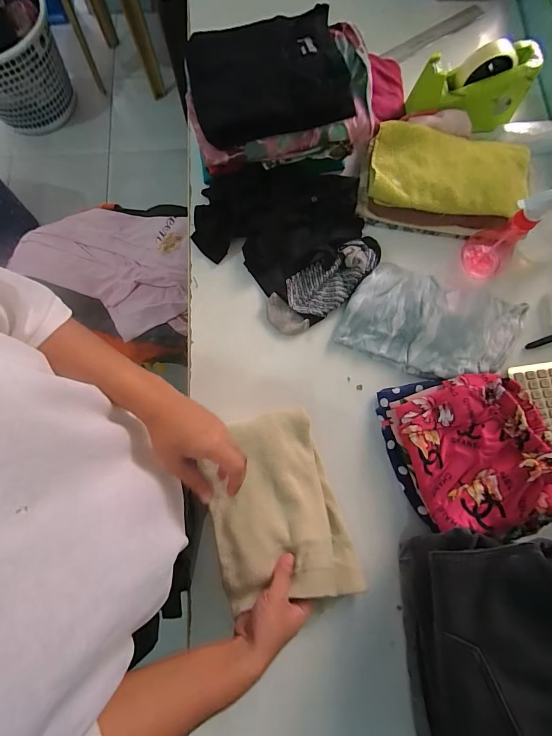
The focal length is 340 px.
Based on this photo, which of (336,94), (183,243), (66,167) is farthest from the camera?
(66,167)

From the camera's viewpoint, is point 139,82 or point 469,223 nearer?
point 469,223

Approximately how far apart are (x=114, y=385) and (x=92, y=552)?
149mm

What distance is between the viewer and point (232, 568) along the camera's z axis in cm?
40.2

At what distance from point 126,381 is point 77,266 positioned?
65.2cm

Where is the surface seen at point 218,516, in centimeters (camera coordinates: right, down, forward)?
(-7.3, 18.7, 43.3)

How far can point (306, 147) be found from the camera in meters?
0.552

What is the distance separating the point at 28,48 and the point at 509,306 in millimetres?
1630

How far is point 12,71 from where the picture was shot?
1.134 meters

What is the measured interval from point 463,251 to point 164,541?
618 millimetres

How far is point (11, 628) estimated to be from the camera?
6.31 inches

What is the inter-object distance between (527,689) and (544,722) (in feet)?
0.081

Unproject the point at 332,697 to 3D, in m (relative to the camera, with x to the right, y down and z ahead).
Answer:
(0.077, 0.448, 0.468)

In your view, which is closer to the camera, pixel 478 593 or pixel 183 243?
pixel 478 593

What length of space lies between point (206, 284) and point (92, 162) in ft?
4.102

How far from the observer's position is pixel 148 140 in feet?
4.677

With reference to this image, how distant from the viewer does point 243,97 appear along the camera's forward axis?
0.487 metres

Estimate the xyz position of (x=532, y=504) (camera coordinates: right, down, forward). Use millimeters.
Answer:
(308, 164, 413)

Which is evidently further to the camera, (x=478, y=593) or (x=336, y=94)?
(x=336, y=94)

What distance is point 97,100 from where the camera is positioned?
1.552m

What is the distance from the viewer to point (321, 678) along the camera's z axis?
0.483 m

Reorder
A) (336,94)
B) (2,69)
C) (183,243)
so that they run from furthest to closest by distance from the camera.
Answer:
(2,69)
(183,243)
(336,94)

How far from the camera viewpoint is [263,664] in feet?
1.113
